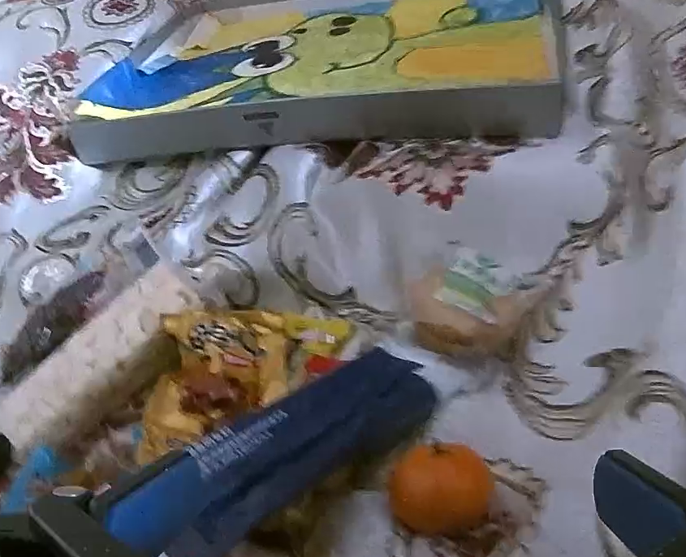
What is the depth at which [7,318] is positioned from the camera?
0.351m

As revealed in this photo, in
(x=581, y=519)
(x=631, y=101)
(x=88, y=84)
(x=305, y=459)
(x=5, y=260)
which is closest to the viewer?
(x=581, y=519)

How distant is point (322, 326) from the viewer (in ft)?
1.017

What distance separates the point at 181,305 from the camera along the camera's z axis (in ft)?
0.953

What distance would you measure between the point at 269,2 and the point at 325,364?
1.425ft

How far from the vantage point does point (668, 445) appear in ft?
0.579

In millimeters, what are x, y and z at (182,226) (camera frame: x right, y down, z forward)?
(-93, -30, 344)

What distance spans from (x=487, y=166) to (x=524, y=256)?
0.053m

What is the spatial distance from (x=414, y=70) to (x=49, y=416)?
0.339 metres

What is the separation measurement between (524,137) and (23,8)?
49.0 cm

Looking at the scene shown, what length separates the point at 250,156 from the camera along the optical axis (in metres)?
0.402

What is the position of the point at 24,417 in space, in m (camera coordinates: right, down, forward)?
(-0.159, 0.066, 0.266)

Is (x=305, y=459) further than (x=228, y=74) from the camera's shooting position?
No

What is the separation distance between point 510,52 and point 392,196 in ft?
0.641

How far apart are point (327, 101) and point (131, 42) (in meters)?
0.265

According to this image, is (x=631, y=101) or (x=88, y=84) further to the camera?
(x=88, y=84)

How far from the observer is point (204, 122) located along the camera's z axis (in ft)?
1.259

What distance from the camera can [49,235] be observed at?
390 mm

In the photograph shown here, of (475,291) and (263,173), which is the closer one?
(475,291)

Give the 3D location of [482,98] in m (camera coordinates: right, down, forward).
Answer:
(0.078, -0.103, 0.330)

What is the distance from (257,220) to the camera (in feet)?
1.116

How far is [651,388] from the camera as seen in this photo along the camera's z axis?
19.2 cm

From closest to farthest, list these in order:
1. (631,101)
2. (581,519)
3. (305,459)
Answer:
(581,519), (305,459), (631,101)
